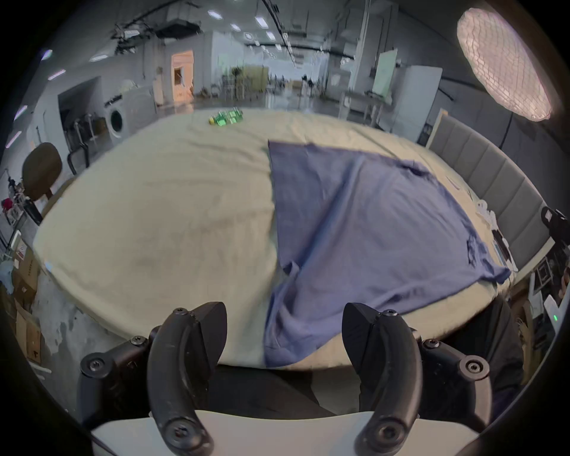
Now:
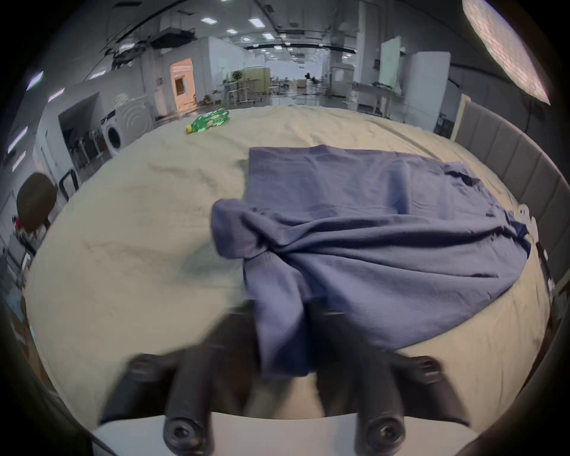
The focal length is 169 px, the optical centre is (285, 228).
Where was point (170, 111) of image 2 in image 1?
[166, 100]
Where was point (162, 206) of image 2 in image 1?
[219, 164]
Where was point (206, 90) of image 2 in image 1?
[203, 83]
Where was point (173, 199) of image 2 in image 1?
[226, 161]
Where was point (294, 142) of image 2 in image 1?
[295, 140]
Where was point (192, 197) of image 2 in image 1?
[239, 161]
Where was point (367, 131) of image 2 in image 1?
[345, 136]
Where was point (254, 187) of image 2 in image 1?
[276, 160]
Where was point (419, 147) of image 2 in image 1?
[385, 149]
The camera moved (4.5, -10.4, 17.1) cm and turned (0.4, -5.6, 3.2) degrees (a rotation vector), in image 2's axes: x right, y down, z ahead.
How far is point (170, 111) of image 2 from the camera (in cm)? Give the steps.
In image 1: (166, 100)
Lens distortion: too large to triangulate
Estimated depth ~ 461.4 cm
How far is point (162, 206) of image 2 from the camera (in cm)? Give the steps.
In image 1: (219, 164)
Lens distortion: too large to triangulate
Estimated depth ~ 18.8 cm
